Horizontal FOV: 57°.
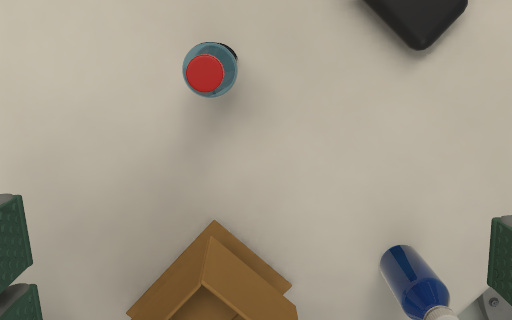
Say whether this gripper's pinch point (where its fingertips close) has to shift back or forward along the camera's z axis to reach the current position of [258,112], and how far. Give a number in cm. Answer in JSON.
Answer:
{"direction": "forward", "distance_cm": 24.4}

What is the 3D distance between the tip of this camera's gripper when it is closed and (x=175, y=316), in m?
0.23

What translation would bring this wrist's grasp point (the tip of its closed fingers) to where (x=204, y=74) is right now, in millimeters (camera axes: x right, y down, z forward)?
(-35, -91, 127)

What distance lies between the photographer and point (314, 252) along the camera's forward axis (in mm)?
447

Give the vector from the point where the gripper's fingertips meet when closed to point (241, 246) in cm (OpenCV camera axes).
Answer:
(-1.6, 4.4, 27.0)

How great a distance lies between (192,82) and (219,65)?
0.066ft

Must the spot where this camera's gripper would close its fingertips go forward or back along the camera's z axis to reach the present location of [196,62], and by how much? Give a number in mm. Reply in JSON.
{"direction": "forward", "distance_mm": 125}

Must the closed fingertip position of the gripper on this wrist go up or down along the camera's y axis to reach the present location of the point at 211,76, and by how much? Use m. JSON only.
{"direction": "up", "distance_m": 0.090}

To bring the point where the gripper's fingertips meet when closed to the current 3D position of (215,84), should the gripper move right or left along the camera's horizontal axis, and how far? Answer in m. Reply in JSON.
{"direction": "left", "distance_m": 0.028}

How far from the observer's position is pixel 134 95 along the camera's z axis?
0.41 metres

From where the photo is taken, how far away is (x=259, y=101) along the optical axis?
0.41 metres

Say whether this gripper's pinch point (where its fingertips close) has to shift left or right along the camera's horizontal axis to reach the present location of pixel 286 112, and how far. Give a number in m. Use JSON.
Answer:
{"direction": "right", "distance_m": 0.024}

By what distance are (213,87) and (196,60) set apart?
0.02 metres

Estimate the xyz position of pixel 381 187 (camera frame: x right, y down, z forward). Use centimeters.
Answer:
(11.5, 2.5, 43.3)

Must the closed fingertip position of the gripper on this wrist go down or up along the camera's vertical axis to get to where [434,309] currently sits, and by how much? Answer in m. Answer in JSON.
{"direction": "down", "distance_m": 0.075}

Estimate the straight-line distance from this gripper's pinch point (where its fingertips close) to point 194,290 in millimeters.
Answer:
168

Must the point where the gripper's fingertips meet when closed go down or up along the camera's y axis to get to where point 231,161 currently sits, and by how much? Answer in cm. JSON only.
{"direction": "up", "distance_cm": 3.6}

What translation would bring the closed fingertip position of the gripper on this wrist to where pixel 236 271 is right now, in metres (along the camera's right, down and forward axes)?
(-0.018, 0.052, 0.207)

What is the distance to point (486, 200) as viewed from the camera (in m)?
0.44

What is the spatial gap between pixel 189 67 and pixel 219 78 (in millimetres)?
20
